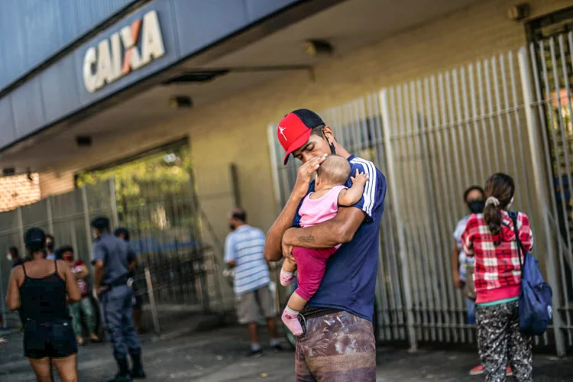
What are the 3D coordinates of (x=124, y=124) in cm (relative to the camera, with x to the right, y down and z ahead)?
(-338, -138, 1598)

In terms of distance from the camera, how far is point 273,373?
8758mm

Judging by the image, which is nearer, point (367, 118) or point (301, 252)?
point (301, 252)

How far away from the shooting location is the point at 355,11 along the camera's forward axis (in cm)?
919

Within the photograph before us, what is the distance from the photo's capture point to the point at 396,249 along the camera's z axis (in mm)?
9234

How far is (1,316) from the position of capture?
22.6 ft

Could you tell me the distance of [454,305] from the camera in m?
8.62

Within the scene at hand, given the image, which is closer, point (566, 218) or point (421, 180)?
point (566, 218)

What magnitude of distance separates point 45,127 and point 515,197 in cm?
901

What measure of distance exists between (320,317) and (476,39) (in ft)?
21.5

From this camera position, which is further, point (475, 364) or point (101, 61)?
point (101, 61)

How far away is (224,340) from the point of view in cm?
1161

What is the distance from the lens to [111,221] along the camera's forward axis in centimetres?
1158

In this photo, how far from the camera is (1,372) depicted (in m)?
6.69

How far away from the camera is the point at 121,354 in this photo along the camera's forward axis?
8531mm

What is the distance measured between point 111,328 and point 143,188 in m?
4.94

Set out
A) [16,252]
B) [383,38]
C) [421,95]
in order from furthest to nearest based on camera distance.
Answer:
[383,38] > [421,95] > [16,252]

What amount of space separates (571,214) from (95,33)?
7927mm

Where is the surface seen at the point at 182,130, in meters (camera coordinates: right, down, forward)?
(-2.18, -1.27, 15.97)

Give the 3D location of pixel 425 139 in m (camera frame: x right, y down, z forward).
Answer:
(1.58, -0.59, 8.67)

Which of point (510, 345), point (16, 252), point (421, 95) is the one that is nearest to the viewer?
point (510, 345)

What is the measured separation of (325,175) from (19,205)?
4.90m

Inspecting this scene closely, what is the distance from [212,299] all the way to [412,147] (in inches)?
267
